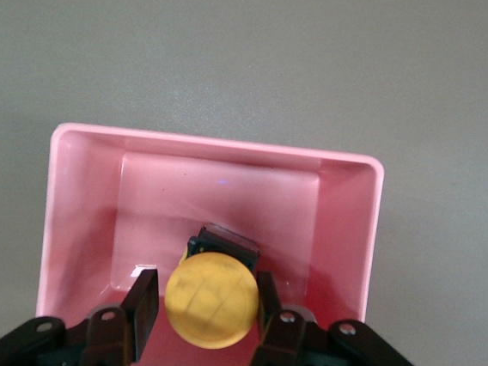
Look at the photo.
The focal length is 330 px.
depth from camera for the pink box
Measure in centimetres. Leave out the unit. 21.0
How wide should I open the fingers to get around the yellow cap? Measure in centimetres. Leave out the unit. 3.7
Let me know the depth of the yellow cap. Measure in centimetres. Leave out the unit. 13.0
